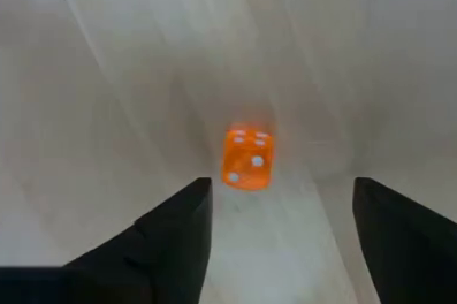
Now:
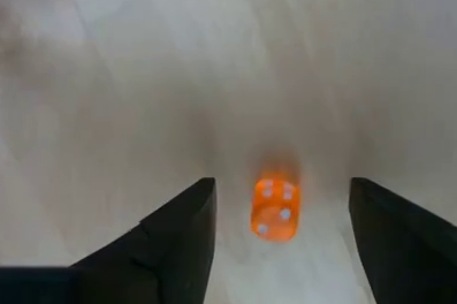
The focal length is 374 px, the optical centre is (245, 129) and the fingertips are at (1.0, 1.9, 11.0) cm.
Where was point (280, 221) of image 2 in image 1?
[252, 170]
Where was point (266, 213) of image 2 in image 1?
[238, 162]
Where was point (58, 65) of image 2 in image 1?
[12, 4]
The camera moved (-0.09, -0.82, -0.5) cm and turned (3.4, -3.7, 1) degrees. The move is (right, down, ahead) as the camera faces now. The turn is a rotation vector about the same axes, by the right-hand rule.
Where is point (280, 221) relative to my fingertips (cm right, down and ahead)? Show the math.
In image 1: (252, 170)
Lens distortion: small
Without the rotation = (252, 170) rotated by (-3.4, 3.7, -1) degrees = (277, 192)
Disparity in y = 192 − 221 = -29 px
Pixels from centre = 192 − 129 = 63 px
Depth = (focal length × move down − pixels from centre × move ahead) ÷ disparity = (374 × (-0.82) − 63 × (-0.5)) ÷ (-29) = (-306.68 − (-31.5)) ÷ (-29) = -275.18 ÷ (-29) = 9.5 cm
Right of the camera = (x − centre x) × depth ÷ focal length = (280 − 245) × 9.5 ÷ 374 = 0.9 cm
Down from the camera = (y − centre y) × depth ÷ focal length = (221 − 129) × 9.5 ÷ 374 = 2.3 cm
From the fingertips = (right, down, depth) − fingertips = (0.9, 2.3, 9.5) − (1.0, 1.9, 11.0) = (-0.1, 0.4, -1.5) cm
Between the fingers? yes
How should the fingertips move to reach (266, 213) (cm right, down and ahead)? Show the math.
In image 1: (238, 162)
Lens distortion: small
Without the rotation = (238, 162) rotated by (-3.4, 3.7, -1) degrees = (263, 184)
Disparity in y = 184 − 213 = -29 px
Pixels from centre = 184 − 129 = 55 px
Depth = (focal length × move down − pixels from centre × move ahead) ÷ disparity = (374 × (-0.82) − 55 × (-0.5)) ÷ (-29) = (-306.68 − (-27.5)) ÷ (-29) = -279.18 ÷ (-29) = 9.6 cm
Right of the camera = (x − centre x) × depth ÷ focal length = (266 − 245) × 9.6 ÷ 374 = 0.5 cm
Down from the camera = (y − centre y) × depth ÷ focal length = (213 − 129) × 9.6 ÷ 374 = 2.2 cm
From the fingertips = (right, down, depth) − fingertips = (0.5, 2.2, 9.6) − (1.0, 1.9, 11.0) = (-0.5, 0.3, -1.4) cm
Between the fingers? yes
